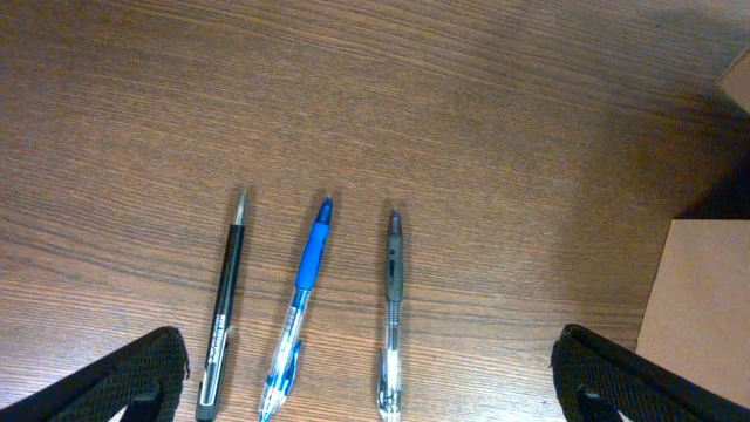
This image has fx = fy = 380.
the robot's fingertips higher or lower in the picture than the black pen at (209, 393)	Higher.
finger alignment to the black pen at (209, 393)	0.097 m left and 0.120 m down.
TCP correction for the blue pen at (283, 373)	0.055 m left and 0.114 m down.
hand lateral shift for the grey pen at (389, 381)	0.009 m right.
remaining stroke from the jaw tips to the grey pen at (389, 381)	0.093 m.
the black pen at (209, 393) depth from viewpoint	0.220 m.
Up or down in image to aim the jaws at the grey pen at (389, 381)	Down.
